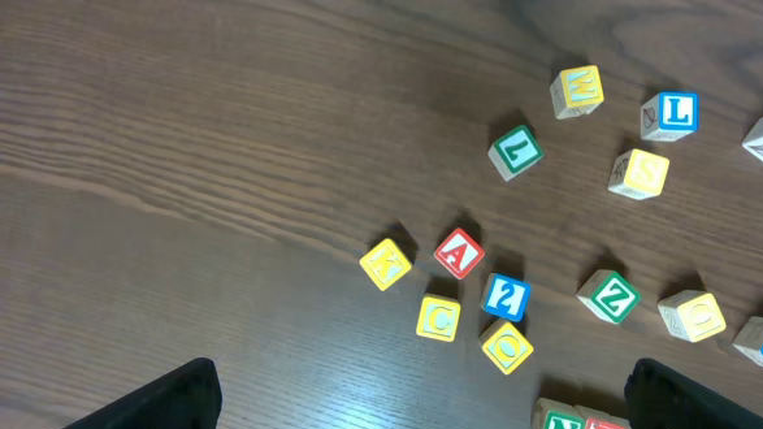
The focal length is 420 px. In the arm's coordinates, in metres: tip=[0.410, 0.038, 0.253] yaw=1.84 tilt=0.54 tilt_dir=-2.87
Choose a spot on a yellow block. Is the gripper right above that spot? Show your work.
Yellow block: at (439, 310)
Going straight down, the gripper lands at: (418, 301)
Gap right in the picture ≈ 0.016 m
Gap up in the picture ≈ -0.005 m
Picture right, in the arm's axes = (cos(yaw), sin(yaw)) = (cos(1.84), sin(1.84)) = (-0.266, 0.964)
Picture up, in the arm's axes = (-sin(yaw), cos(yaw)) = (-0.964, -0.266)
Move = gap right · picture right + gap up · picture up = 0.016 · (-0.266, 0.964) + (-0.005) · (-0.964, -0.266) = (0.001, 0.017) m
New position = tip + move = (0.410, 0.038) + (0.001, 0.017) = (0.411, 0.055) m
Length of the move = √(0.001² + 0.017²) = 0.017 m
Lined up (within 0.02 m)? 0.017 < 0.02, so yes
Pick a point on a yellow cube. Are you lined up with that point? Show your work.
Yellow cube: at (385, 264)
Going straight down, the gripper lands at: (418, 301)
Gap right in the picture ≈ -0.026 m
Gap up in the picture ≈ 0.030 m
Picture right, in the arm's axes = (cos(yaw), sin(yaw)) = (cos(1.84), sin(1.84)) = (-0.266, 0.964)
Picture up, in the arm's axes = (-sin(yaw), cos(yaw)) = (-0.964, -0.266)
Move = gap right · picture right + gap up · picture up = -0.026 · (-0.266, 0.964) + 0.030 · (-0.964, -0.266) = (-0.022, -0.033) m
New position = tip + move = (0.410, 0.038) + (-0.022, -0.033) = (0.388, 0.005) m
Length of the move = √((-0.022)² + (-0.033)²) = 0.040 m
Lined up (within 0.02 m)? 0.040 ≥ 0.02, so no
